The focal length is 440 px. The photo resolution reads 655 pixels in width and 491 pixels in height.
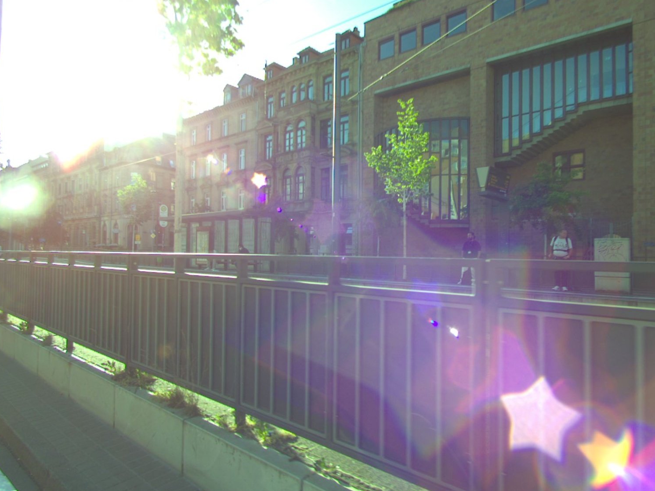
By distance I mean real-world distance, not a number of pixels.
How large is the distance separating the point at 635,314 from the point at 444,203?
21.5 metres

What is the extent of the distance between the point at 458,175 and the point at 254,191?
1981cm

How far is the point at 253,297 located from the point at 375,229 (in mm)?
21696

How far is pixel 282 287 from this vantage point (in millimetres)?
14988

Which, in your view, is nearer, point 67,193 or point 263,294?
point 263,294

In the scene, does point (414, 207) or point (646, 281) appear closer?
point (646, 281)

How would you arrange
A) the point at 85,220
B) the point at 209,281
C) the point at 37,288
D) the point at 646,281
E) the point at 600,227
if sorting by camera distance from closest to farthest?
1. the point at 37,288
2. the point at 646,281
3. the point at 209,281
4. the point at 600,227
5. the point at 85,220

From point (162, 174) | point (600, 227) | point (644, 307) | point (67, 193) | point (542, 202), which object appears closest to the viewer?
point (644, 307)

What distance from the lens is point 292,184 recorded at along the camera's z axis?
36367 millimetres

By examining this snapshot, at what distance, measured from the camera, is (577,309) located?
32.2 feet

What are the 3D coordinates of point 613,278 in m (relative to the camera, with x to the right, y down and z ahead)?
(7.37, 0.82, 11.47)

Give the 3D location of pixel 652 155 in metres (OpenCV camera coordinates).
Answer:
(15.77, -4.26, 21.51)

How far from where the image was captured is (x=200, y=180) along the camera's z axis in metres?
47.6

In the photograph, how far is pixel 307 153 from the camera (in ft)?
115

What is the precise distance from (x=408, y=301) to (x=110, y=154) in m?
64.9

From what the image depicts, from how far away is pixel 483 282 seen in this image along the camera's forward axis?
1401 cm

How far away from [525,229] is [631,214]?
5622mm

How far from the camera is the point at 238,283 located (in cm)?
1709

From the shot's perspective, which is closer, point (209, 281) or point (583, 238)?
point (209, 281)

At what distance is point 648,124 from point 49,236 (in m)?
72.3

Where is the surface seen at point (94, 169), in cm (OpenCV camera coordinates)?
(-3639, -1150, 6758)

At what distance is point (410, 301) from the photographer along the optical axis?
11.4 meters

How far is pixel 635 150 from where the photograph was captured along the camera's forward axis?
21951mm
